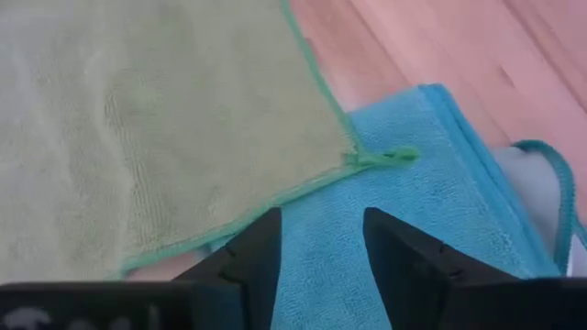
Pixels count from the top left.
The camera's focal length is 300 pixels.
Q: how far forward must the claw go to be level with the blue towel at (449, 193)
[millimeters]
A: Approx. 38 millimeters.
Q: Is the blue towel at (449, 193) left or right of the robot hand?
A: Right.
